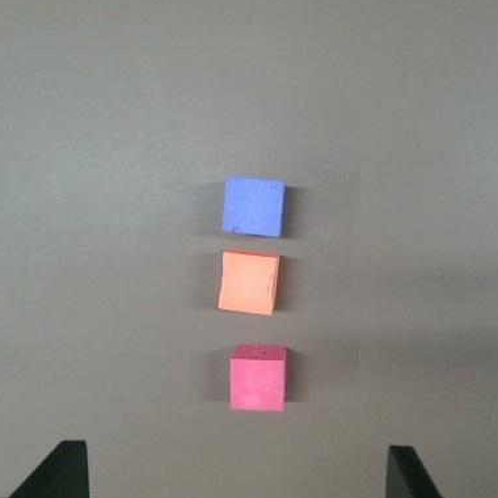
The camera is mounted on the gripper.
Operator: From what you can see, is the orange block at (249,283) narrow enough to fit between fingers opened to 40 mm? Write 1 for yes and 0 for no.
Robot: 0
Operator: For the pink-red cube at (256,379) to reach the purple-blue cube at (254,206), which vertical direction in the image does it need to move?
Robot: Up.
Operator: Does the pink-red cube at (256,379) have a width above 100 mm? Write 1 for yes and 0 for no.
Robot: 0
